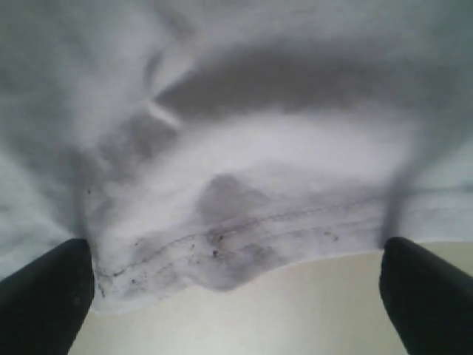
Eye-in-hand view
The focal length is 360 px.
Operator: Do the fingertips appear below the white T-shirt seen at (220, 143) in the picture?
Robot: yes
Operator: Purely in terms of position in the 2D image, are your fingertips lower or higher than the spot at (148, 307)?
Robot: higher
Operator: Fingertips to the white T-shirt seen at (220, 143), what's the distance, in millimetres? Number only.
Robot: 41
